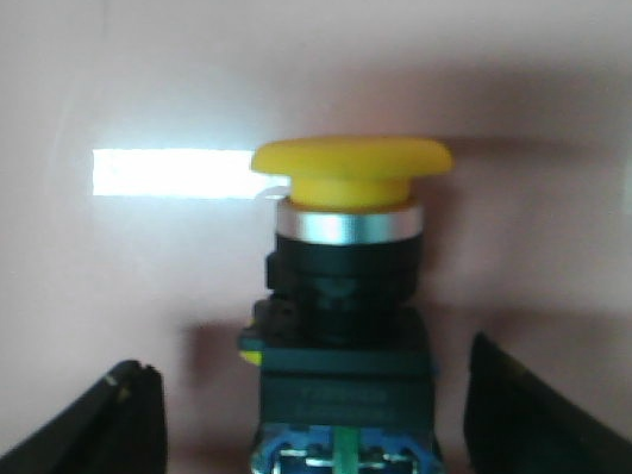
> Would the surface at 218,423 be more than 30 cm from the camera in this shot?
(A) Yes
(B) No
B
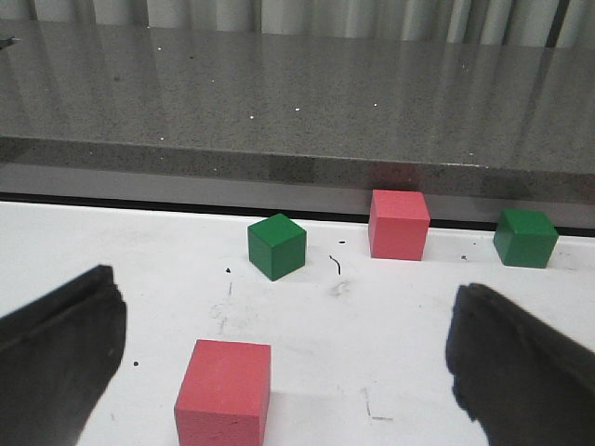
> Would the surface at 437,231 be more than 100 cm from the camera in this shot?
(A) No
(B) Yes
A
